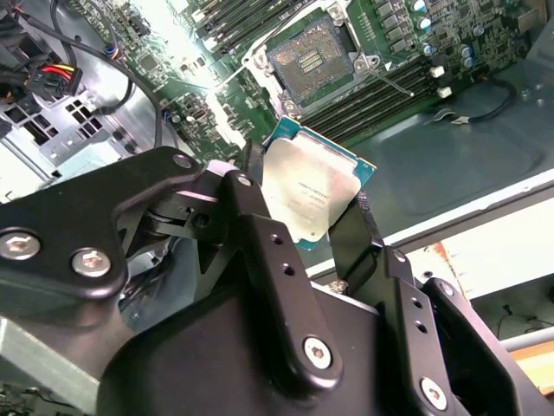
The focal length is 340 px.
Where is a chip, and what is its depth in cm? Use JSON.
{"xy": [312, 60], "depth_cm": 29.1}
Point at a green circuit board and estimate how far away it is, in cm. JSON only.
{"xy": [187, 48], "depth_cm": 29.1}
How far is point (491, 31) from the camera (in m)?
0.276
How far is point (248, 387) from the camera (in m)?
0.058
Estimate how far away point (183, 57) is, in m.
0.295
